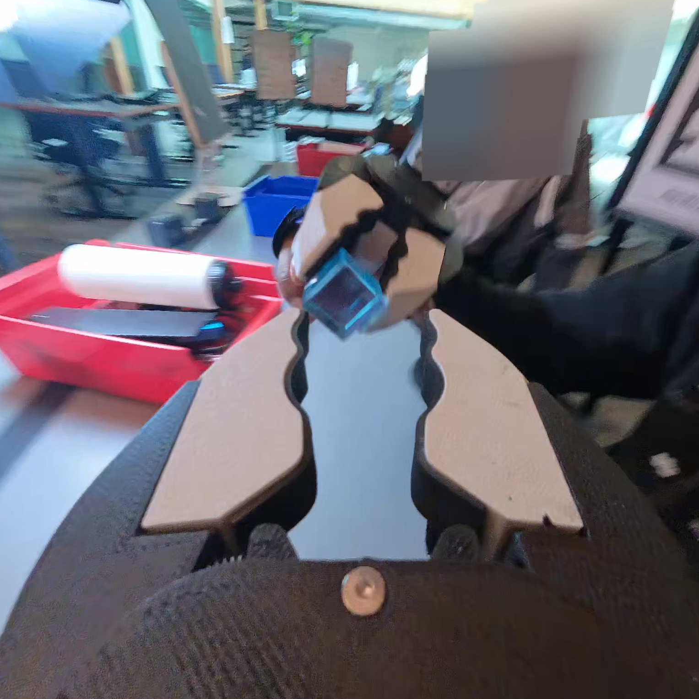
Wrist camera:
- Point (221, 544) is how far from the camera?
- Point (221, 544) appears at a camera distance of 65 mm.
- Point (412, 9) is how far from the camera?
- Point (412, 9) appears at a camera distance of 4776 mm.
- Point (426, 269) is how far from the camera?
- Point (426, 269) appears at a camera distance of 192 mm.
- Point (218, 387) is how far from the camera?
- Point (218, 387) appears at a camera distance of 92 mm.
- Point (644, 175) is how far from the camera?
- Point (644, 175) appears at a camera distance of 605 mm.
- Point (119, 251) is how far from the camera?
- Point (119, 251) appears at a camera distance of 504 mm.
